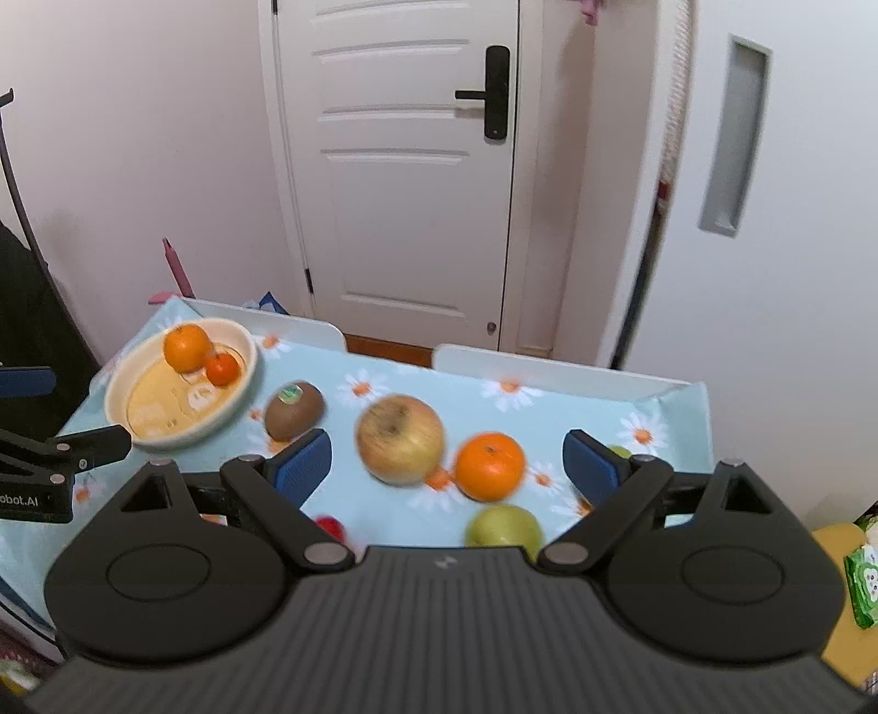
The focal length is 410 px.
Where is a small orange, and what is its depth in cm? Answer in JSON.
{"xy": [489, 467], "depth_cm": 29.9}
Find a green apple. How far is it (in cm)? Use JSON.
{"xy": [504, 524], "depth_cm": 25.1}
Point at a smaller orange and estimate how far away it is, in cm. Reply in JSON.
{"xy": [220, 368], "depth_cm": 39.5}
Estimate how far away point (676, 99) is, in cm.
27.5
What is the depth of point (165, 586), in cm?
4.0
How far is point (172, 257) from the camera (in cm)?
58.1
